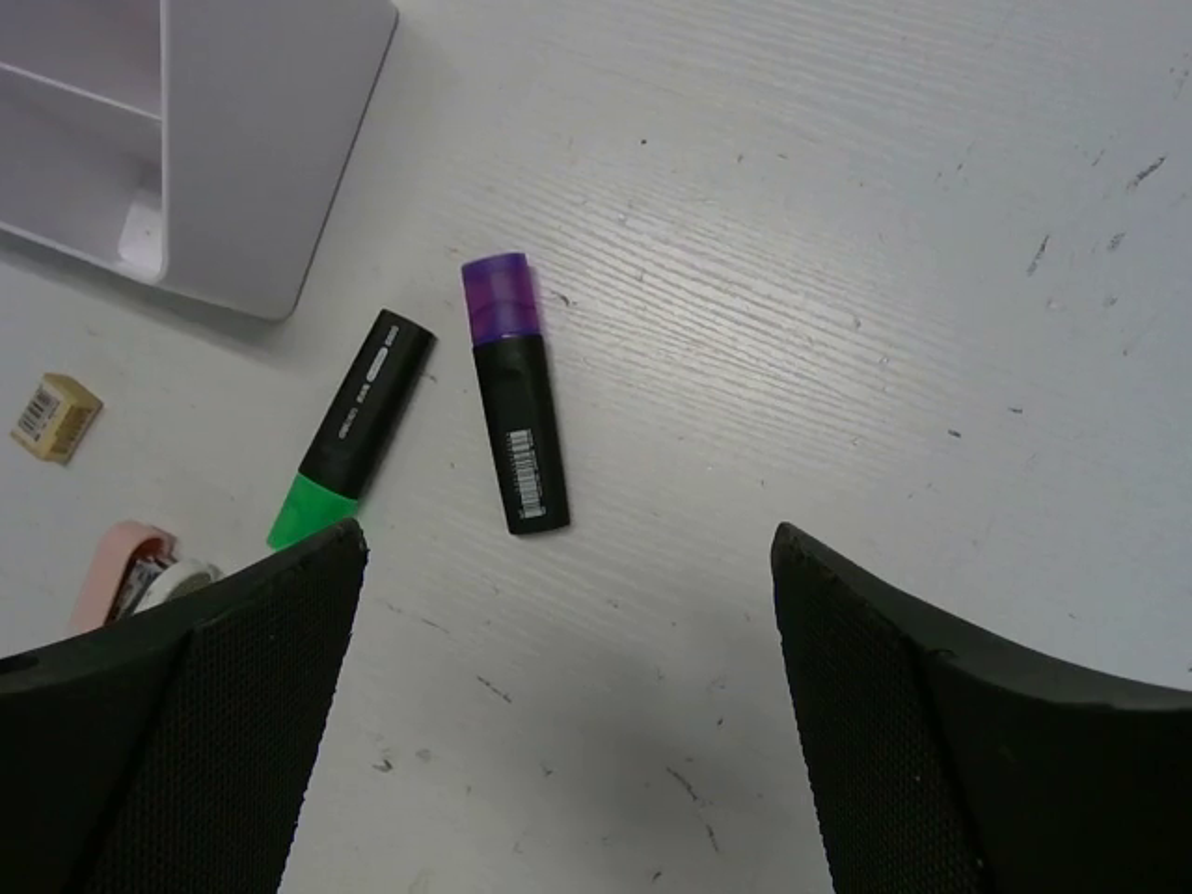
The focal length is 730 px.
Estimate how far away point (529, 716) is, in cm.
28.2
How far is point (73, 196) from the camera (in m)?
0.29
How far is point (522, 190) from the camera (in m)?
0.29
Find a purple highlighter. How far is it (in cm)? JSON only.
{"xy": [513, 401], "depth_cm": 27.1}
